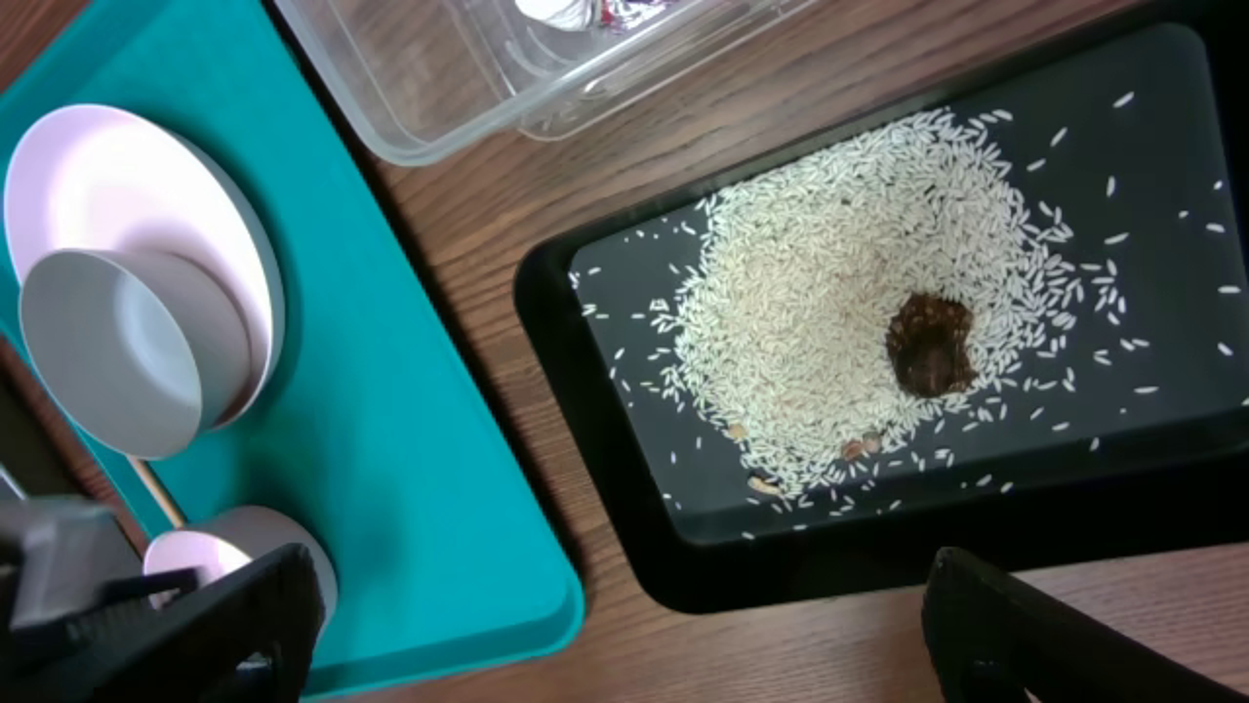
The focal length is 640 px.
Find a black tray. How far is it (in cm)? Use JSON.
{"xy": [1138, 496], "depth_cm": 25.6}
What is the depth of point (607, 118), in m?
0.274
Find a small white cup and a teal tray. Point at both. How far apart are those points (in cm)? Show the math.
Small white cup: pixel (131, 323), depth: about 38.2 cm
Teal tray: pixel (365, 448), depth: about 37.4 cm
Offset across the image: about 16.5 cm
Depth offset = 38.2 - 37.4 = 0.8 cm
Distance = sqrt(offset across the image^2 + depth offset^2) = sqrt(16.5^2 + 0.8^2) = 16.5 cm
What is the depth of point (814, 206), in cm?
25.8
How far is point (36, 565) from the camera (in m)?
0.244
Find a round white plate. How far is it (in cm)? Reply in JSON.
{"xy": [114, 188], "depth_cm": 35.6}
